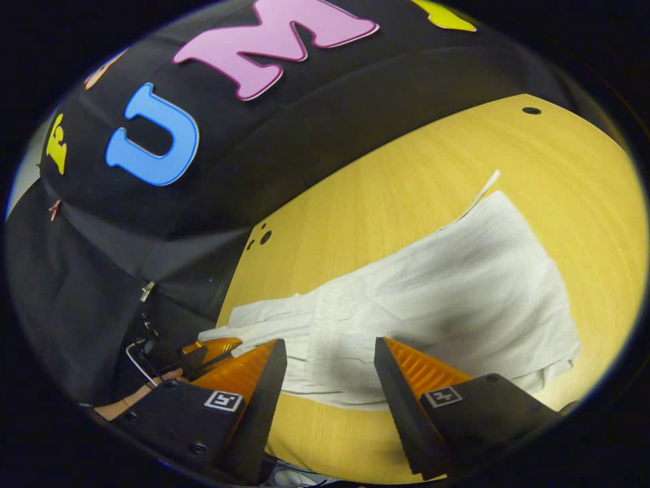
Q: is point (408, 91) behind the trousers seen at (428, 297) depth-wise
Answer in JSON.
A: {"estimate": true}
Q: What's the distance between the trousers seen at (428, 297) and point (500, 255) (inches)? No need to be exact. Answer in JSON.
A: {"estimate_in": 4}
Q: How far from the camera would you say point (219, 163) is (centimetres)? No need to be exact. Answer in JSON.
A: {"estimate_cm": 48}
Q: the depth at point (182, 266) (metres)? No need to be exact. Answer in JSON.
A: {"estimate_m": 0.73}
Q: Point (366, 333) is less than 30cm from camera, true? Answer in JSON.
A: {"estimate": true}
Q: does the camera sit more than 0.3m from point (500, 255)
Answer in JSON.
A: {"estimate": false}
